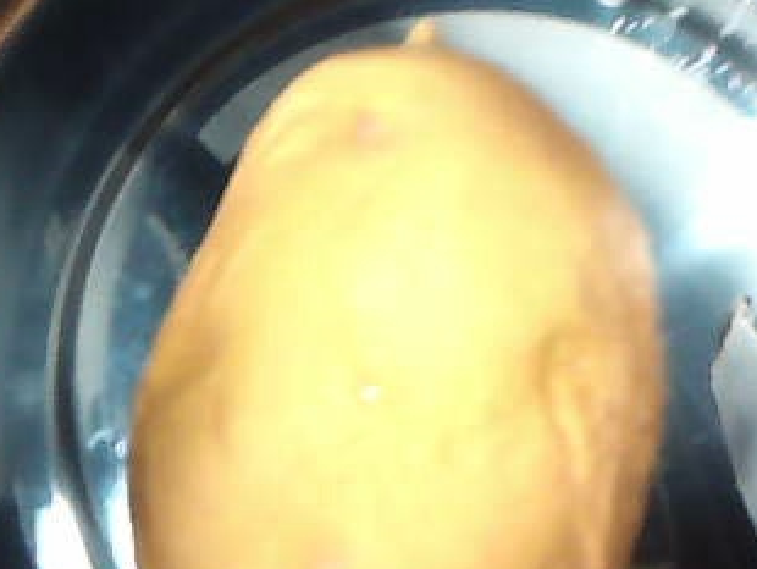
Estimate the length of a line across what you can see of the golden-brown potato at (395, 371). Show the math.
True size ≈ 5.8 cm
Edge pixels: (145, 371), (665, 371)
Size in pixels = 665 − 145 = 520 px
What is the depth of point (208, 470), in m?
0.110
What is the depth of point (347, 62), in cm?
13.3
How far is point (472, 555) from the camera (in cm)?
10.3
